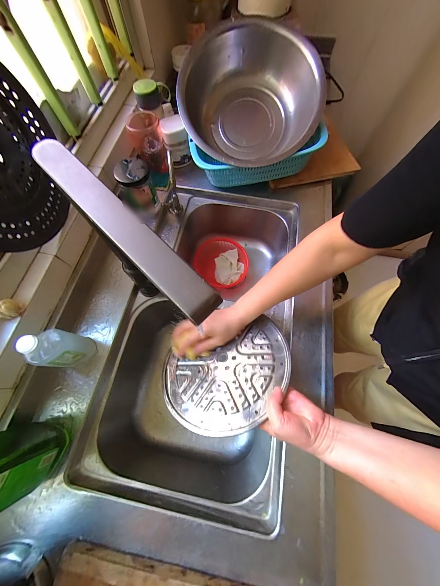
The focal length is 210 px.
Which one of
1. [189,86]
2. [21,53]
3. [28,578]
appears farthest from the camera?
[189,86]

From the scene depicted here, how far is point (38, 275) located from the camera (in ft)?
1.318

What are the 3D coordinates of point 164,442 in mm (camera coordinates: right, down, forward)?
(-144, 392, 539)

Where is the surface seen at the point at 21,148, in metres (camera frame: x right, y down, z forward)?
(-0.325, -0.237, 0.337)

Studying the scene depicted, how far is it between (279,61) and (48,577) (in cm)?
111.0

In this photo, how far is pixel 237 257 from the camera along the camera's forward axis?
0.715m

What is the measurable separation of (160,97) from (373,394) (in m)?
0.909

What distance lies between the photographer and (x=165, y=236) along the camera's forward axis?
575mm

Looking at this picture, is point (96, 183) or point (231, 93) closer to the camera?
point (96, 183)

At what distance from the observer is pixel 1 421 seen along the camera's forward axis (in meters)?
0.349

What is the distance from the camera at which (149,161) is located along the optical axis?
596 mm

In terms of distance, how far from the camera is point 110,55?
51.1 centimetres

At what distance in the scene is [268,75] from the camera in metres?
0.538

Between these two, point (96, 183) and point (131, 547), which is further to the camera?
point (131, 547)

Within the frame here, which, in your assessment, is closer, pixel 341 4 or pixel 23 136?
pixel 23 136

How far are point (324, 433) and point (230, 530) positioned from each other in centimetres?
23.8

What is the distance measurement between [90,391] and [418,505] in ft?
1.691

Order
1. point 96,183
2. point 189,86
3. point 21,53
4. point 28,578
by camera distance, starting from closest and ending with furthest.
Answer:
point 96,183
point 28,578
point 21,53
point 189,86

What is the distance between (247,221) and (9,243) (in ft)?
1.857

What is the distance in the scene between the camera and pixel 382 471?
252 millimetres

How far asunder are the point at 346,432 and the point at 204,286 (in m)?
0.306

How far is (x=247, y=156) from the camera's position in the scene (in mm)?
594

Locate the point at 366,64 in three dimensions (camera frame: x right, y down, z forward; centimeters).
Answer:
(65.9, -102.7, 92.6)
